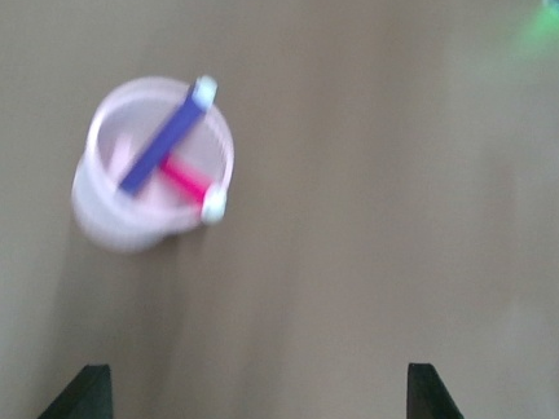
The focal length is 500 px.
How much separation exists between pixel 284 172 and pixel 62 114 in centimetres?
19.2

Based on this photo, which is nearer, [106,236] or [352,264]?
[106,236]

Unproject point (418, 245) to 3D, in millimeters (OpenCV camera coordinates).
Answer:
(145, 37, 520)

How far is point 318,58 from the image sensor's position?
1.693ft

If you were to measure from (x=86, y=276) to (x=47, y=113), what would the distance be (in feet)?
0.41

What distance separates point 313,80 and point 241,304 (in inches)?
9.36

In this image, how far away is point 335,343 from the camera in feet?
1.47

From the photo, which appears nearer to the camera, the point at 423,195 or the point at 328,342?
the point at 328,342

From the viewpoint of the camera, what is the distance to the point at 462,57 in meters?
0.64

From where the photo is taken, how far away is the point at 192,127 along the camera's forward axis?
1.024ft

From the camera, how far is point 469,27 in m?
0.66

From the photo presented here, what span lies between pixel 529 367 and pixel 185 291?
403 mm

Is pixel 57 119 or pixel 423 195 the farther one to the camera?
pixel 423 195

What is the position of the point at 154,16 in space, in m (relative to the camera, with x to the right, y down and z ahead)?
(-0.110, -0.171, 0.437)

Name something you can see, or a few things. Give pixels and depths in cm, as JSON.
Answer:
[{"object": "holder", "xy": [108, 216], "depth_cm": 31.9}, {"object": "purple pen", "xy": [164, 140], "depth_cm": 31.1}, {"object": "magenta pen", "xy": [185, 182], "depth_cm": 33.6}]

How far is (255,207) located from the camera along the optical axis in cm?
44.0

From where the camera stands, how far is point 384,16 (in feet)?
1.91

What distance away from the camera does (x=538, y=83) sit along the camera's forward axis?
70.7 cm
